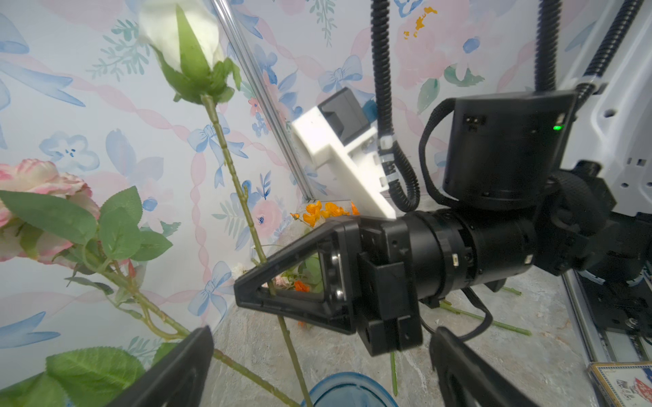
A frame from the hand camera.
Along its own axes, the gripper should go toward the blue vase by 0.03 m to the right and 0.14 m down.
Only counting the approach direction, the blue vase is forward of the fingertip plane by 0.06 m.
